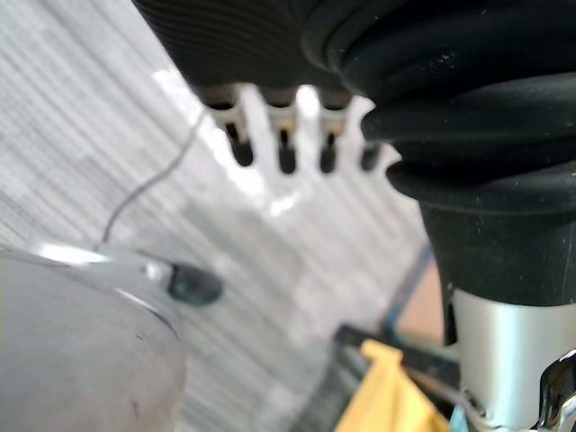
Are the camera and point 553,144 separated by more than 10 centimetres? (yes/no)
Answer: no
Could you estimate how far point 545,138 is from the camera? Report lengths in centimetres.
Answer: around 4.8 centimetres
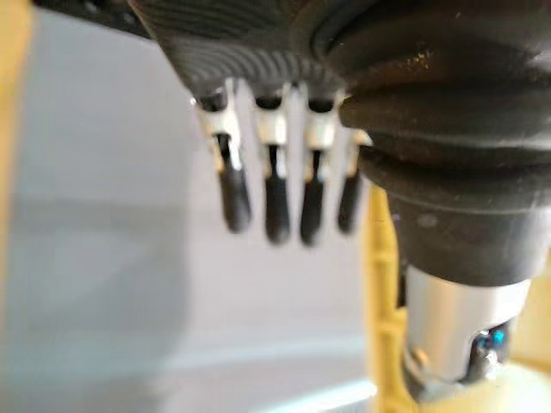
Are the camera and point 413,126 separated by more than 4 centimetres? (yes/no)
Answer: yes
Could you estimate how far point 314,329 is from the camera? Report lengths in centimetres.
Answer: around 85.7 centimetres
